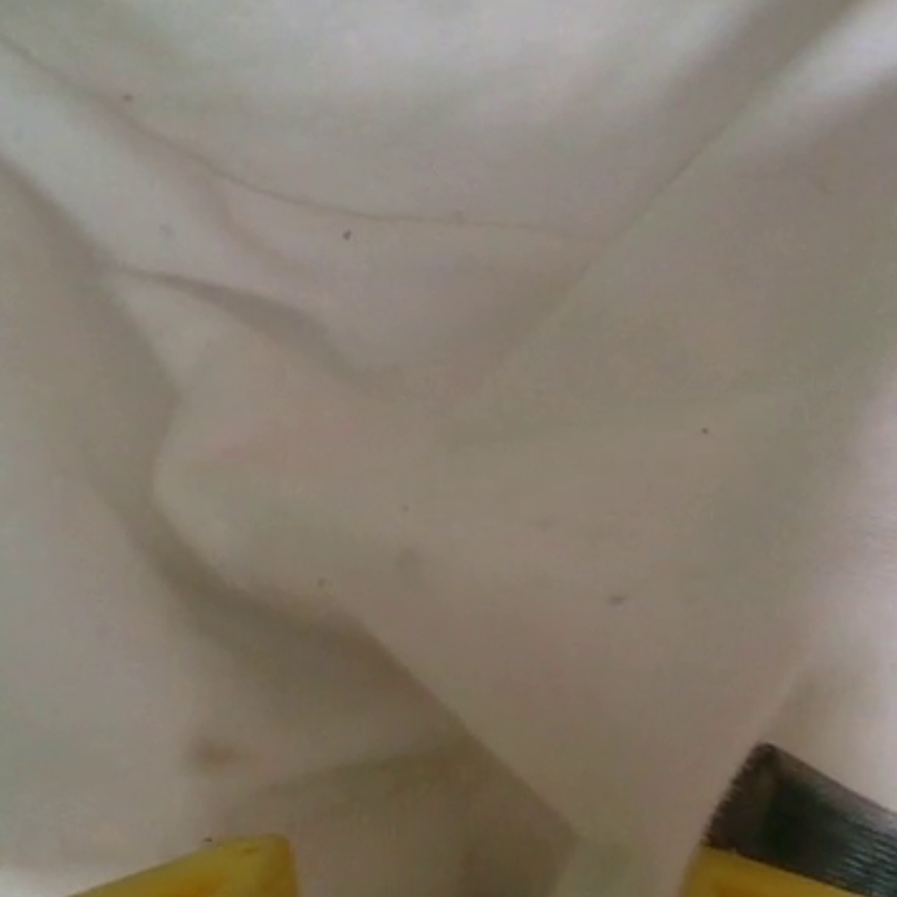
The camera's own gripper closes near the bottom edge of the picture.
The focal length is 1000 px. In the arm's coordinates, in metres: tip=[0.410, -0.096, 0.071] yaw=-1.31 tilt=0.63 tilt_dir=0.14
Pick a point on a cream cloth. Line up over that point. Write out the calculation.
Cream cloth: at (479, 419)
Spot straight below the gripper: (431, 826)
Offset right in the image ~ 0.006 m
Offset up in the image ~ 0.056 m
Image right, in the arm's axes = (cos(yaw), sin(yaw)) = (cos(-1.31), sin(-1.31)) = (0.258, -0.966)
Image up, in the arm's axes = (-sin(yaw), cos(yaw)) = (0.966, 0.258)
Move = offset right * image right + offset up * image up = 0.006 * (0.258, -0.966) + 0.056 * (0.966, 0.258) = (0.056, 0.009) m
Target = tip + move = (0.410, -0.096) + (0.056, 0.009) = (0.466, -0.087) m
Length of the move = sqrt(0.056**2 + 0.009**2) = 0.057 m
Lined up already (within 0.02 m)? 0.057 >= 0.02, so no
